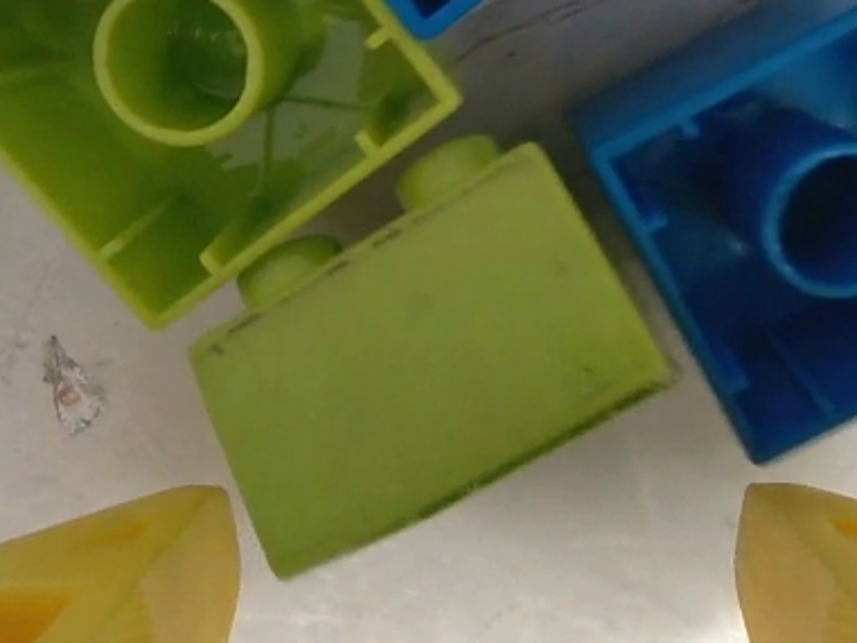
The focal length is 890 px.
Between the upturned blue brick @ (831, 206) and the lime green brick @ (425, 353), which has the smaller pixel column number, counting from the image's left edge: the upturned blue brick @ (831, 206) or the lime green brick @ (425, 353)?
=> The lime green brick.
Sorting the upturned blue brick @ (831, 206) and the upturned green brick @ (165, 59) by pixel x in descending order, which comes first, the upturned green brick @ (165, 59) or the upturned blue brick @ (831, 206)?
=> The upturned blue brick.
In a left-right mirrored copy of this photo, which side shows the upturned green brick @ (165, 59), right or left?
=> Right.
